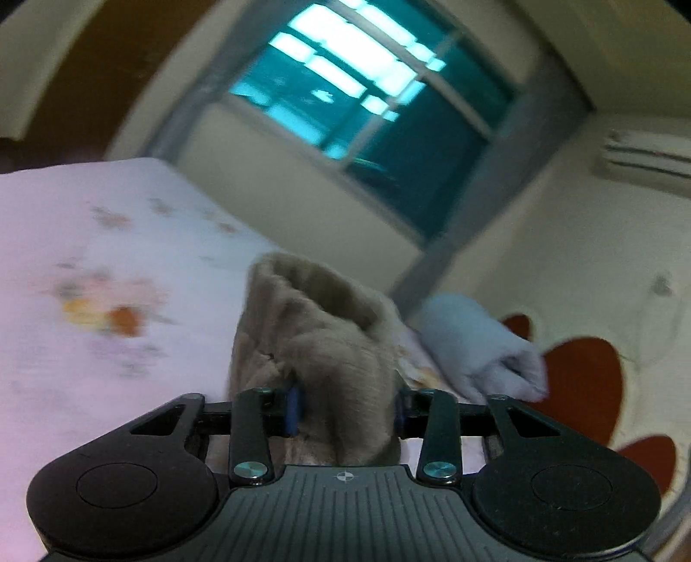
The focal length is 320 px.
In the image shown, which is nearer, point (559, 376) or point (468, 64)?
point (559, 376)

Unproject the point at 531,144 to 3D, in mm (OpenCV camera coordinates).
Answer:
(1291, -1095, 1790)

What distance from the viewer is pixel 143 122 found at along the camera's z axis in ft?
4.328

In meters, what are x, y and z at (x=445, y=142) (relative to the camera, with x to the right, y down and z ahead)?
(0.655, -1.040, 1.872)

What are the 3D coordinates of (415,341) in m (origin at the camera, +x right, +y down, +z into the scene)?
(0.322, 0.183, 1.477)

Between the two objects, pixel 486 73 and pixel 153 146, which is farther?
pixel 486 73

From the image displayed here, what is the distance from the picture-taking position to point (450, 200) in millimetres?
2020

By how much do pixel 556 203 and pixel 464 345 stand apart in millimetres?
1442

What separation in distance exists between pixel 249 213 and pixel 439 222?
1.219 m

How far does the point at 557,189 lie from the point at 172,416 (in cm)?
250.2

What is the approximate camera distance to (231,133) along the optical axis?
151.1 cm

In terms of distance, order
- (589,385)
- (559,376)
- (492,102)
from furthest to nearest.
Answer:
(492,102) → (559,376) → (589,385)

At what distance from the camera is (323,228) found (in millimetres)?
1821

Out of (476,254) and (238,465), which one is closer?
(238,465)

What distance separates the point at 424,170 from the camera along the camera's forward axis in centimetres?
192.0

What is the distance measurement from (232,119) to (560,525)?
6.211 feet

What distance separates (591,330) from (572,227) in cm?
74.1

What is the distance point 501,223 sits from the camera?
6.803 feet

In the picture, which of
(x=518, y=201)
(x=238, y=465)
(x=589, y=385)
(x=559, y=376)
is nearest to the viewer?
(x=238, y=465)

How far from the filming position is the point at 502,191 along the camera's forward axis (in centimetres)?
187.8

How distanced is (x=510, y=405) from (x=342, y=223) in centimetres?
182.3

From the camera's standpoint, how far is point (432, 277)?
200.1 cm

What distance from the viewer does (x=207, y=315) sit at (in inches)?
20.66
